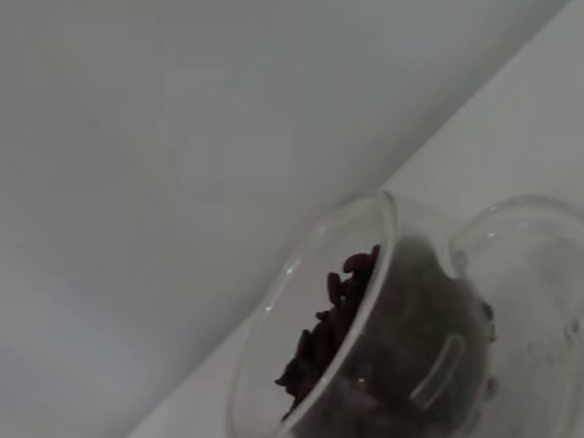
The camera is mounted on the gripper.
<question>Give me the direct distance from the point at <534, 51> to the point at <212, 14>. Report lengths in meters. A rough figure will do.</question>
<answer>approximately 0.15 meters</answer>
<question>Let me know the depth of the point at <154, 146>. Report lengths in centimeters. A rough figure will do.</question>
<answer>approximately 49 centimeters</answer>
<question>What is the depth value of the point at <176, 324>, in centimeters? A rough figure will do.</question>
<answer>approximately 57 centimeters</answer>
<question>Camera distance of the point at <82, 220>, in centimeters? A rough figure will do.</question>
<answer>approximately 53 centimeters</answer>
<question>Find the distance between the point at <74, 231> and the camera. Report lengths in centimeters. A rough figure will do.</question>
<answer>approximately 54 centimeters</answer>
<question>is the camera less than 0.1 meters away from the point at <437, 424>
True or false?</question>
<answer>false</answer>
